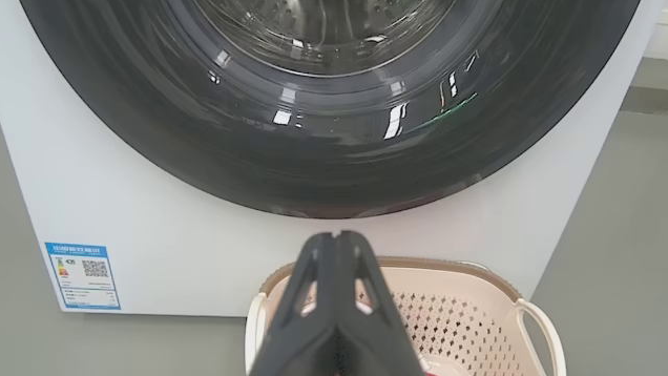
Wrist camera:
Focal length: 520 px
> As seen in the photo, which lies farther from the camera: point (160, 85) or point (144, 295)?
Point (144, 295) is the more distant one.
> Which of point (319, 29) and point (631, 235) is at the front, depth-wise?
Should be point (319, 29).
> How far does the camera sit from point (40, 353)?
That's 63.7 centimetres.
> Depth to point (226, 236), please.
Roughly 59.5 centimetres.
> What's the range from the camera to point (465, 337)?
The camera is 64.3 centimetres from point (465, 337).
> Point (319, 29) is how far from point (465, 337)?
Best guess: 41.3 centimetres.
